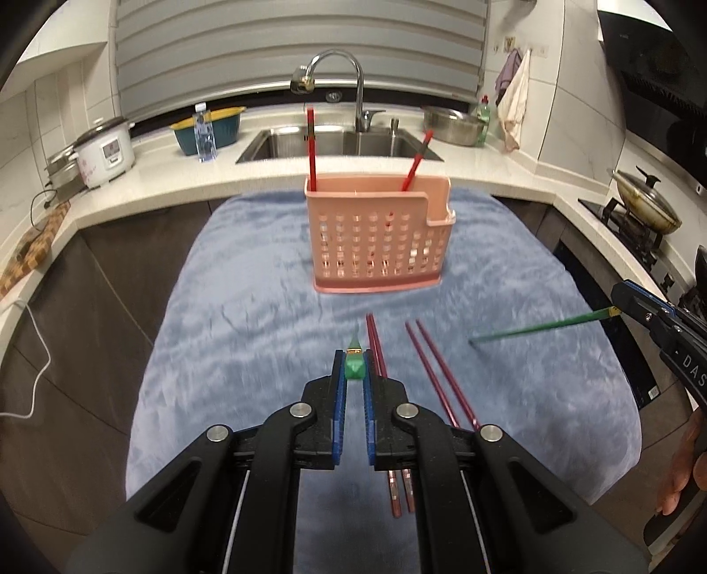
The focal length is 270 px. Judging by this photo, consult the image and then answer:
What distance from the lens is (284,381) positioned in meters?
0.274

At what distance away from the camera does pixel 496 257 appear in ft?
1.434

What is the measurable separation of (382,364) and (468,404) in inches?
4.21

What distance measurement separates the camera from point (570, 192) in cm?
69.9

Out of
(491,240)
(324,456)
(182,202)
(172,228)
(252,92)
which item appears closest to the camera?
(324,456)

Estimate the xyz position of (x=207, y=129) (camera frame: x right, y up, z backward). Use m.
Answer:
(-0.416, 0.448, -0.594)

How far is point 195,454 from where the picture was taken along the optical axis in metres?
0.050

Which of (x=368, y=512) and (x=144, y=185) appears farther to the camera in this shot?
(x=144, y=185)

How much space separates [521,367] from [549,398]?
59 mm

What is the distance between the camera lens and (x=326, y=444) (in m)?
0.065

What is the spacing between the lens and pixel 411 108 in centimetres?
101.7

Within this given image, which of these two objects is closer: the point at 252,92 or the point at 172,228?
the point at 172,228

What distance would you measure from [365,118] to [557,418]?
1.043 m

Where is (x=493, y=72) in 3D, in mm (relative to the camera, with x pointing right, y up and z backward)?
(607, 935, -788)

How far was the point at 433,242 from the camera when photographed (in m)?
0.340

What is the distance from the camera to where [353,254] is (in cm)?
33.6

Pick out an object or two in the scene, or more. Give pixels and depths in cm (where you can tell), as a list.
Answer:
- steel bowl (453,124): 79.9 cm
- tap (360,96): 80.2 cm
- blue cloth (248,309): 34.4 cm
- green chopstick (355,369)
- rice cooker (104,152)
- stove (635,237)

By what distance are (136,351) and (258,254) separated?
88.6cm
